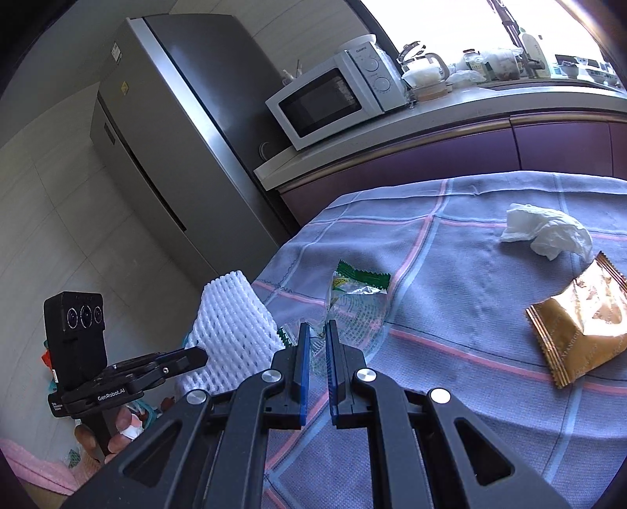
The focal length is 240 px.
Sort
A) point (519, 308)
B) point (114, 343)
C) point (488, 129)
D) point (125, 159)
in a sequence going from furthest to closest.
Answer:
point (114, 343) > point (125, 159) > point (488, 129) > point (519, 308)

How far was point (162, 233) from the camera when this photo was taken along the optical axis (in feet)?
3.704

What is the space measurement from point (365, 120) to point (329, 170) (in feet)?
0.759

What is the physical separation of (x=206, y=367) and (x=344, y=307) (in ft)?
0.425

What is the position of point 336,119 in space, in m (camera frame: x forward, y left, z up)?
(0.682, -0.063, 0.501)

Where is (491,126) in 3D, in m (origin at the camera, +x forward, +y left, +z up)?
(0.349, -0.380, 0.316)

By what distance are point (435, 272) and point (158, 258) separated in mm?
1485

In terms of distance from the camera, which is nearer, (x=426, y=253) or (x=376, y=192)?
(x=426, y=253)

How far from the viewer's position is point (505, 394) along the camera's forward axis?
9.5 cm

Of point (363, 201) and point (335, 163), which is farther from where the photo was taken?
point (335, 163)

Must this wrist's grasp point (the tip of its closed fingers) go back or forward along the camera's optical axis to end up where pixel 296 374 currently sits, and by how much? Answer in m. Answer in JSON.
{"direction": "back", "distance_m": 0.049}

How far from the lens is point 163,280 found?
1.249 m

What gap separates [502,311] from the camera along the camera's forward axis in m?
0.134

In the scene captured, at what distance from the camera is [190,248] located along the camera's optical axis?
3.588 ft

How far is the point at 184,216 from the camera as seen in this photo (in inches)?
35.95

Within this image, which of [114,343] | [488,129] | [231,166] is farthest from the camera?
[114,343]

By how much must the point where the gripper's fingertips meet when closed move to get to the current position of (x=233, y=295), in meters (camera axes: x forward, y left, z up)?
(0.080, 0.076, 0.016)

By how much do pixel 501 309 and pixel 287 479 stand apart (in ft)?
0.638

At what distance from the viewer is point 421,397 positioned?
68 millimetres

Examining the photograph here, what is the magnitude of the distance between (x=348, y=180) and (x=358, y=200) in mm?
262

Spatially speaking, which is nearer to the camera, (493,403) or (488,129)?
(493,403)

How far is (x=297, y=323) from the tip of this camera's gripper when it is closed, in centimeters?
11.3

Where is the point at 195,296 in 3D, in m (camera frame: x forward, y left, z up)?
(1.411, 0.778, -0.160)

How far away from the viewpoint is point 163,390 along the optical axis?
111.7 cm

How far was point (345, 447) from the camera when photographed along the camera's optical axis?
127 millimetres

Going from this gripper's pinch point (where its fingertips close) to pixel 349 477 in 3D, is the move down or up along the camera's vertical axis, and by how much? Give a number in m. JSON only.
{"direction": "down", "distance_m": 0.090}

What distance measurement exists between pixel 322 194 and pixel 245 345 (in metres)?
0.586
